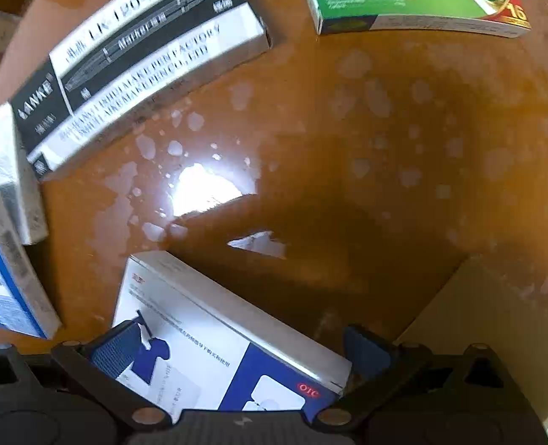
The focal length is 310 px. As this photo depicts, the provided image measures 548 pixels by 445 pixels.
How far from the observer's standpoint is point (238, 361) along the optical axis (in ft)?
0.415

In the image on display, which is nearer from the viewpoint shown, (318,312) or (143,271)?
(143,271)

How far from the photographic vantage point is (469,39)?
0.126 meters

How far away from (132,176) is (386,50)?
15.3cm

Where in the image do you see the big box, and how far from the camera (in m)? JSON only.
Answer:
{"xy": [220, 342], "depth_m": 0.129}

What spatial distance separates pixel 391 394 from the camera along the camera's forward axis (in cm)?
6.1

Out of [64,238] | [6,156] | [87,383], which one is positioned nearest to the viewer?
[87,383]

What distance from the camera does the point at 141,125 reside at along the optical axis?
156 millimetres

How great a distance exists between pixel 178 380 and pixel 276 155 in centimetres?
12.5

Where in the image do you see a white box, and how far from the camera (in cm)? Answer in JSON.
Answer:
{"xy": [0, 173], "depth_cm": 14.6}

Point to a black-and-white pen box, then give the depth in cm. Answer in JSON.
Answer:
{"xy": [139, 55], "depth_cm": 12.2}

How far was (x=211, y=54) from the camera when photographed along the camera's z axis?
12.1cm

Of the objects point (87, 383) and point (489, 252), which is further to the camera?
point (489, 252)

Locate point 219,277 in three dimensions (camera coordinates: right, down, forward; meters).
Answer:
(-0.031, 0.031, 0.173)

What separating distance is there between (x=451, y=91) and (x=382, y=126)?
46 millimetres

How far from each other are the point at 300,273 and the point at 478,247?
4.20 inches

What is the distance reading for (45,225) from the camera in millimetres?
175

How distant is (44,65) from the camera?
125 mm

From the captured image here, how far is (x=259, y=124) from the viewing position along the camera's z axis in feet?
0.495

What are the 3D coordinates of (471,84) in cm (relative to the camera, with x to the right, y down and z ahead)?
(10.8, -7.6, 13.3)
